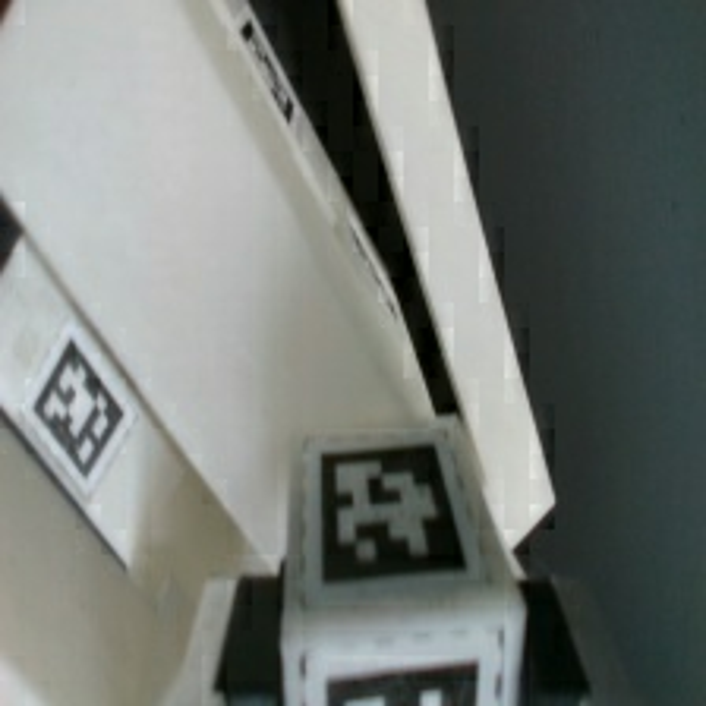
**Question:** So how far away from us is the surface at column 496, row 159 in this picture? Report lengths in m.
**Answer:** Roughly 0.18 meters from the viewpoint.

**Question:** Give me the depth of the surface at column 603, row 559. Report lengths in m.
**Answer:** Close to 0.23 meters.

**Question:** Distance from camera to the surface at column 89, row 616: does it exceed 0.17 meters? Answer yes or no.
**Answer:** no

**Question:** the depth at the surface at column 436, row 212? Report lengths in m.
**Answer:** It's about 0.15 meters away.

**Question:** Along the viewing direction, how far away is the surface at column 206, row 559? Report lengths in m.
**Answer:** It's roughly 0.17 meters from the lens.

